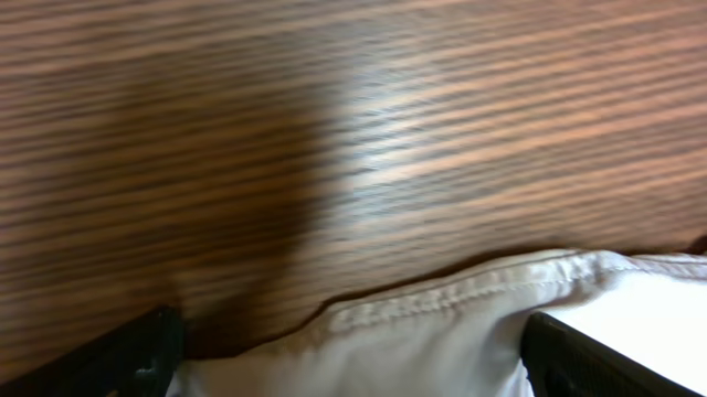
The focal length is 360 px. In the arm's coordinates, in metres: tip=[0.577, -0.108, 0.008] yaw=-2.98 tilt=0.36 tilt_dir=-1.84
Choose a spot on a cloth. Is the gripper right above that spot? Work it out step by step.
Cloth: at (421, 341)
Spot straight below the gripper: (347, 312)
Offset right in the picture ≈ 0.022 m
Offset up in the picture ≈ -0.009 m
Picture right, in the arm's axes = (cos(yaw), sin(yaw)) = (cos(-2.98), sin(-2.98)) = (-0.987, -0.161)
Picture up, in the arm's axes = (-sin(yaw), cos(yaw)) = (0.161, -0.987)
Move = offset right · picture right + offset up · picture up = 0.022 · (-0.987, -0.161) + (-0.009) · (0.161, -0.987) = (-0.023, 0.005) m
New position = tip + move = (0.577, -0.108) + (-0.023, 0.005) = (0.554, -0.103) m
Length of the move = √((-0.023)² + 0.005²) = 0.024 m
Lined up (within 0.02 m)? 0.024 ≥ 0.02, so no
